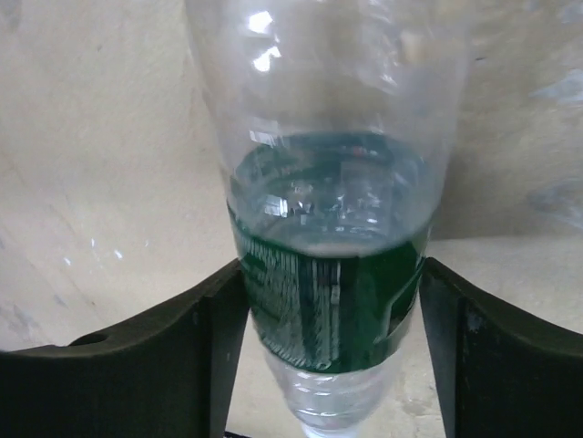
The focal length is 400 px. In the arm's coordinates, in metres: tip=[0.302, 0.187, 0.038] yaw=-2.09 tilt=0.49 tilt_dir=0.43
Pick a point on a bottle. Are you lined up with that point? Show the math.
Bottle: at (332, 81)
Going straight down, the gripper lands at: (334, 266)
Error right in the image: about -0.008 m
Error up in the image: about 0.062 m
Image right, in the arm's axes = (cos(yaw), sin(yaw)) = (cos(-2.09), sin(-2.09)) = (-0.496, -0.868)
Image up, in the arm's axes = (-sin(yaw), cos(yaw)) = (0.868, -0.496)
Move = error right * image right + error up * image up = -0.008 * (-0.496, -0.868) + 0.062 * (0.868, -0.496) = (0.058, -0.024) m
New position = tip + move = (0.302, 0.187) + (0.058, -0.024) = (0.360, 0.163) m
Length of the move = sqrt(0.058^2 + (-0.024)^2) = 0.063 m
Lined up (within 0.02 m)? 0.063 >= 0.02, so no
